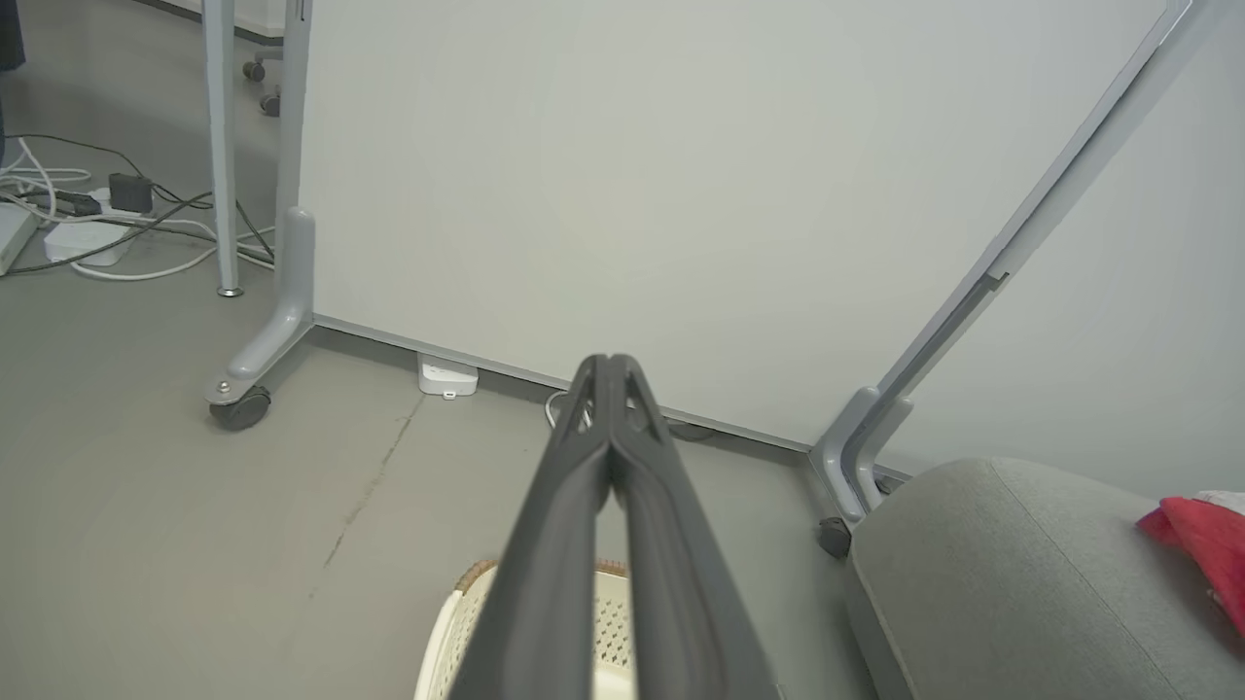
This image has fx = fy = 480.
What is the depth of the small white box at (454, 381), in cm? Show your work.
True size ≈ 9.6 cm
Opposite edges: (419, 372), (476, 387)
Apparent size = √((476 - 419)² + (387 - 372)²) = 59 px
Depth = focal length · true size / apparent size = 480 · 9.6 / 59 = 78.1 cm
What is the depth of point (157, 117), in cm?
125.5
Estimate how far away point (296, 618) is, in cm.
47.4
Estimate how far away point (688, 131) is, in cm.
61.9
